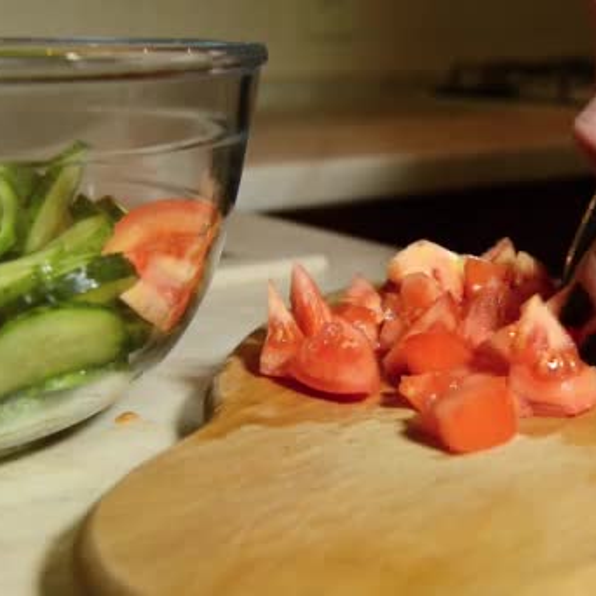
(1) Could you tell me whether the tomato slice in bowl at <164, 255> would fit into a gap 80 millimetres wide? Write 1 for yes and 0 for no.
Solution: 1
